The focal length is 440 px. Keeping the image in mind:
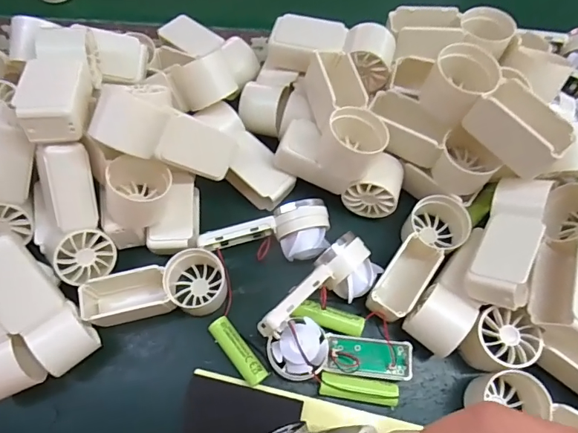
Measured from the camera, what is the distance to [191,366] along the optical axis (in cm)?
29.1

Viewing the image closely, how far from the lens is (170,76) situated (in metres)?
0.32

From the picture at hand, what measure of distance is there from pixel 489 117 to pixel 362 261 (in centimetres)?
11.7

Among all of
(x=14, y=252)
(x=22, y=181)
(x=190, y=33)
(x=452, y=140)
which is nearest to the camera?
(x=14, y=252)

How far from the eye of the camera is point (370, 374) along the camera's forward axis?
11.30 inches

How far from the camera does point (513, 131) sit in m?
0.27

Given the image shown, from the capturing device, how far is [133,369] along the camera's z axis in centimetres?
29.2

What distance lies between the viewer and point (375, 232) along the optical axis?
338 millimetres

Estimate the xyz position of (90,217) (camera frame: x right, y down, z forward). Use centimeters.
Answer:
(-13.1, 0.1, 28.4)

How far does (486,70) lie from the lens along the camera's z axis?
290 millimetres

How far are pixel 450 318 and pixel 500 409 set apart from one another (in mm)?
114

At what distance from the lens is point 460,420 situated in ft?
0.55

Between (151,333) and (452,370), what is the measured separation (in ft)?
0.68

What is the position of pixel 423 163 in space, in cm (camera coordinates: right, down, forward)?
(9.6, -3.8, 32.2)

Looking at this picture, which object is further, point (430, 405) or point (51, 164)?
point (430, 405)

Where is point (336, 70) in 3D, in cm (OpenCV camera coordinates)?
(3.5, -10.8, 33.2)

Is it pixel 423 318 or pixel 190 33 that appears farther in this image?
pixel 190 33

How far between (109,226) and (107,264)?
0.089 ft

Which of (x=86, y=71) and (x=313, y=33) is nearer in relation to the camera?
(x=86, y=71)

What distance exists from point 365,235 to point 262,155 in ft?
0.33

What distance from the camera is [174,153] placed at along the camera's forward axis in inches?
11.18

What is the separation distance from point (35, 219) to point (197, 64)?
158mm

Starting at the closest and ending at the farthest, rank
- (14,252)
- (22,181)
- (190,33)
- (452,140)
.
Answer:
(14,252), (22,181), (452,140), (190,33)
